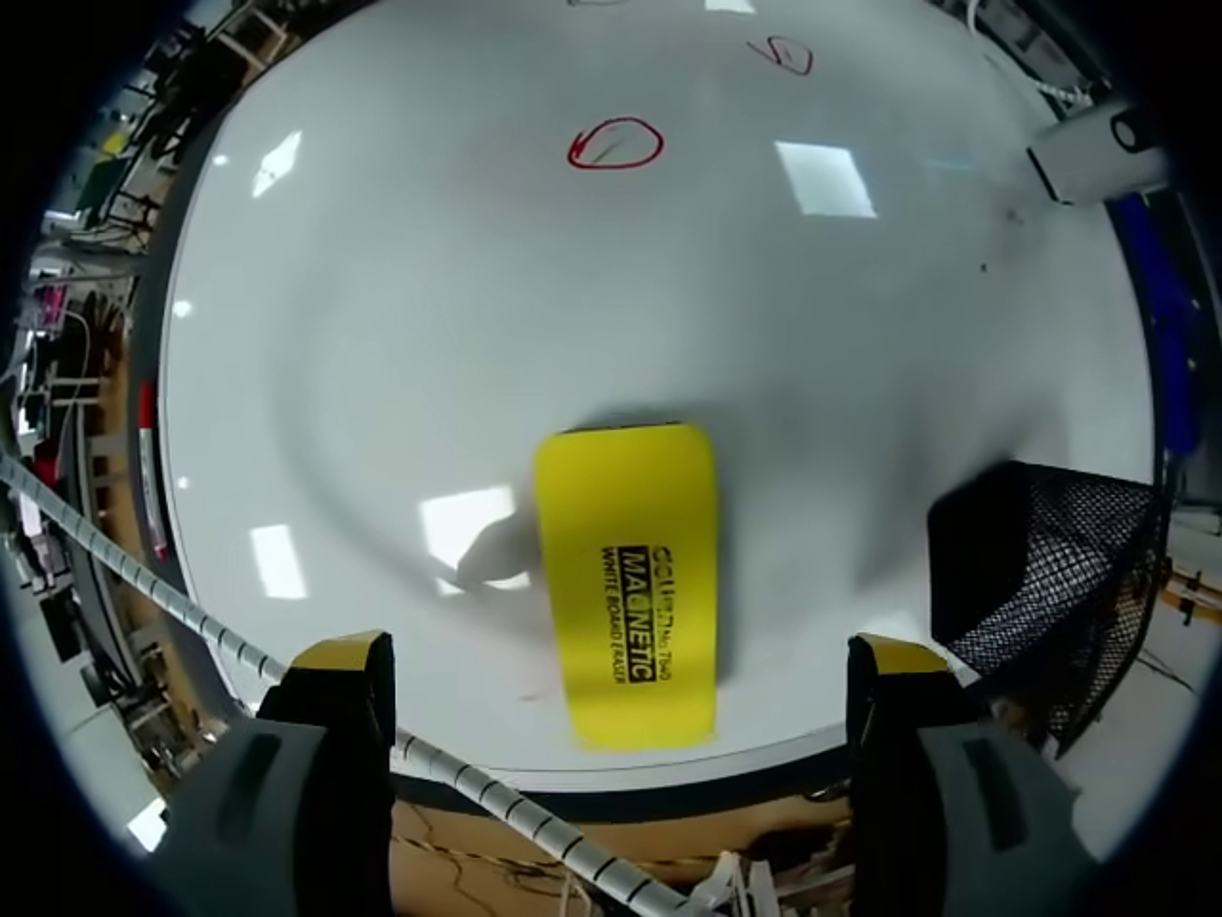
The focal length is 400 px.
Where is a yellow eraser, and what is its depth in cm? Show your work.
Location: (625, 497)
Edges: (551, 594), (717, 583)
Apparent size = sqrt((717 - 551)**2 + (594 - 583)**2) = 166 px
Physical size ~ 4.7 cm
Distance = focal length * physical size / apparent size = 400 * 4.7 / 166 = 11.3 cm
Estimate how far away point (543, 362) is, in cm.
13.1
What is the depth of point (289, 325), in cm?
13.2
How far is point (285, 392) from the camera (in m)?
0.135
